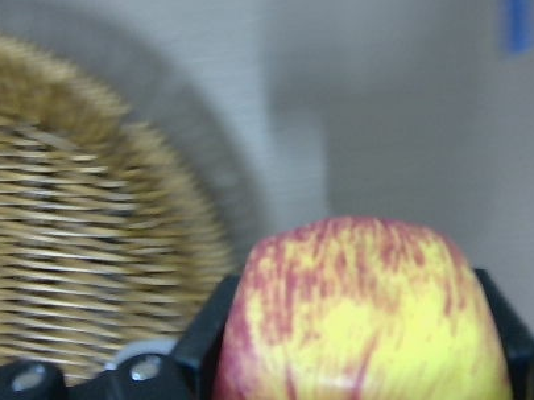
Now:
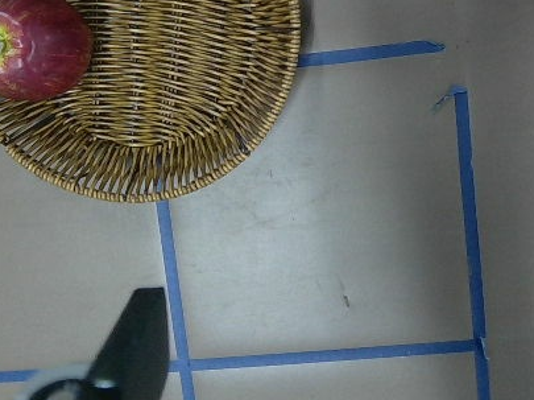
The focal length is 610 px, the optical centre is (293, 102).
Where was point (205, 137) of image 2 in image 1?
out of view
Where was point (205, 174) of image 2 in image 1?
out of view
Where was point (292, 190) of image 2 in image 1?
out of view
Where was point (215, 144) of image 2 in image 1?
out of view
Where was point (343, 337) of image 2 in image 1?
out of view
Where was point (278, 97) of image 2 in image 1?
out of view
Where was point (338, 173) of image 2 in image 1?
out of view
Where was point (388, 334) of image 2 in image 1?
out of view
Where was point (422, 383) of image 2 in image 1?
out of view
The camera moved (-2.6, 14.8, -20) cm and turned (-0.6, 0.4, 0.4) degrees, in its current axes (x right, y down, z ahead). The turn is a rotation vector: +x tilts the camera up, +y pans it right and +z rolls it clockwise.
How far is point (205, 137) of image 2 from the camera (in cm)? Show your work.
Same point in image 1: out of view, so can't triangulate
Depth ~ 46.7 cm
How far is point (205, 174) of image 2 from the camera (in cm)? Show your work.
Same point in image 1: out of view, so can't triangulate
Depth ~ 44.5 cm
